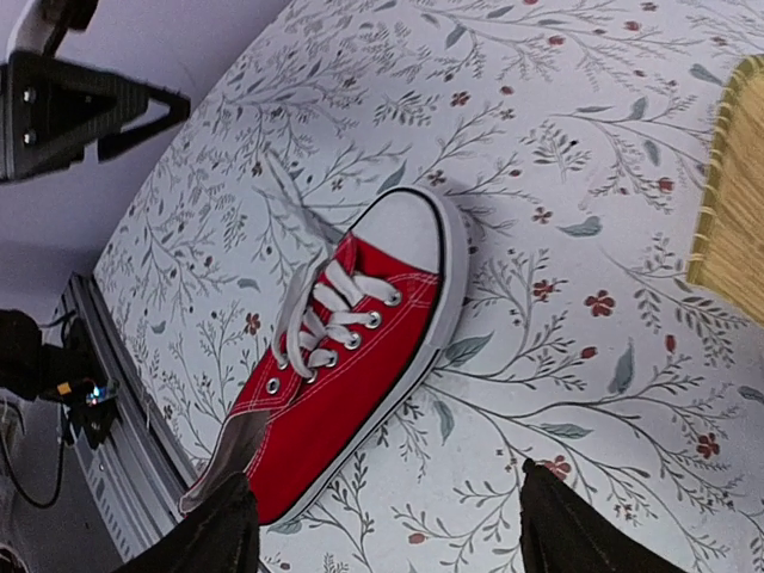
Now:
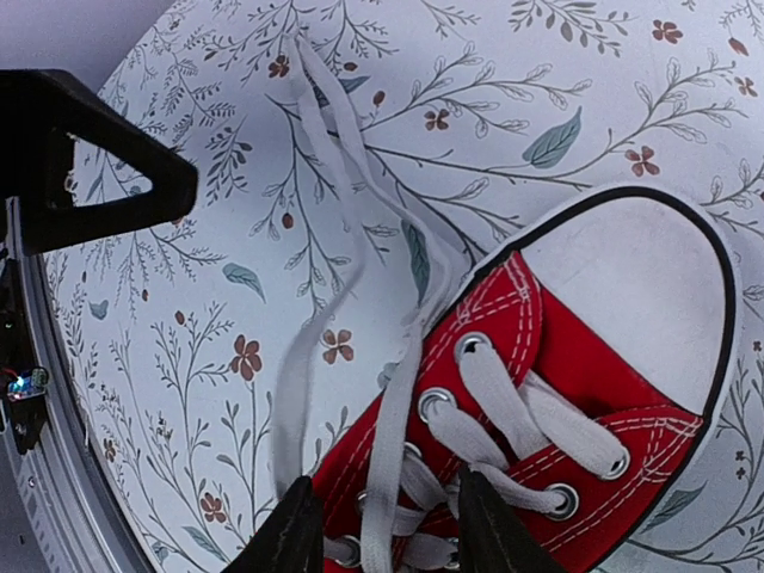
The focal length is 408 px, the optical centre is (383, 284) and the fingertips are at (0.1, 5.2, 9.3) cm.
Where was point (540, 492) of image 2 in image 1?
[362, 315]
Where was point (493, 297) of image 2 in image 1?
[340, 247]
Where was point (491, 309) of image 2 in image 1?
[338, 251]
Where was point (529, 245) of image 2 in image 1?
[355, 225]
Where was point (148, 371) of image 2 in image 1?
[195, 351]
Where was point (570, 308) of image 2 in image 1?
[367, 242]
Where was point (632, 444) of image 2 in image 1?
[400, 288]
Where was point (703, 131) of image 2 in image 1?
[475, 151]
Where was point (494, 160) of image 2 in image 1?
[363, 198]
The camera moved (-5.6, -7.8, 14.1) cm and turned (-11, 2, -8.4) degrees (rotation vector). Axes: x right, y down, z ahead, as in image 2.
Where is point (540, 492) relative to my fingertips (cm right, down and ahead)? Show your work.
Match in image 1: (362, 315)
Lens distortion: too large to triangulate
Depth by eye ≈ 8.3 cm
Right of the camera ≈ 3.7 cm
Down from the camera ≈ 4.9 cm
From the fingertips = (right, down, depth) - fingertips = (3.7, 4.9, 8.3) - (0.1, 5.2, 9.3) = (3.6, -0.3, -1.0) cm
Between the fingers? maybe
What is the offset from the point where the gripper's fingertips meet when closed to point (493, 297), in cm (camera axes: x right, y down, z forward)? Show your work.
Match in image 1: (340, 247)
Lens distortion: small
Without the rotation = (340, 247) rotated by (11, -2, 8.4) degrees = (336, 158)
Parallax in x = 336 - 493 = -157 px
Pixels from centre = 336 - 383 = -47 px
Depth = (focal length * move right - pixels from centre * move ahead) / parallax = (408 * (-5.6) - (-47) * 14.1) / (-157) = (-2284.8 - (-662.7)) / (-157) = -1622.1 / (-157) = 10.3 cm
Right of the camera = (x - centre x) * depth / focal length = (493 - 383) * 10.3 / 408 = 2.8 cm
Down from the camera = (y - centre y) * depth / focal length = (297 - 284) * 10.3 / 408 = 0.3 cm
From the fingertips = (right, down, depth) - fingertips = (2.8, 0.3, 10.3) - (0.1, 5.2, 9.3) = (2.7, -4.9, 1.0) cm
Between the fingers? no
